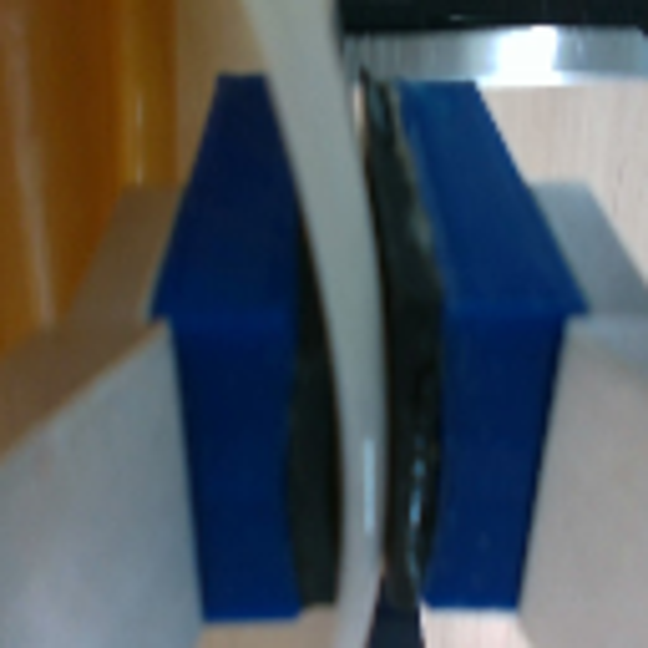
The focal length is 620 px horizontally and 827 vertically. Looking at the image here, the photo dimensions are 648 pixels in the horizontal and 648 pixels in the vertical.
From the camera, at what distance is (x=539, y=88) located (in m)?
0.305

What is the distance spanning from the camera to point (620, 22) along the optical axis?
0.892ft

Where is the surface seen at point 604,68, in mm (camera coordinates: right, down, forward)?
(122, -83, 276)

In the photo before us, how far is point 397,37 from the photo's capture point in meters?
0.283

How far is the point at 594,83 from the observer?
0.305 metres

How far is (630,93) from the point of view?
306 millimetres

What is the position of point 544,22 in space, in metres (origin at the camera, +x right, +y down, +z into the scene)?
(0.095, -0.097, 0.274)

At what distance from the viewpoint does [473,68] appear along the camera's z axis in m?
0.285

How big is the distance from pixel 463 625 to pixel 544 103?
25.6cm

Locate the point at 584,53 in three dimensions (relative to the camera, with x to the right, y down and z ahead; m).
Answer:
(0.114, -0.088, 0.276)

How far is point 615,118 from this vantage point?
309 mm

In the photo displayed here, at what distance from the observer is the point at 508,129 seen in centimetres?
31.3

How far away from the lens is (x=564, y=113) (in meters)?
0.310
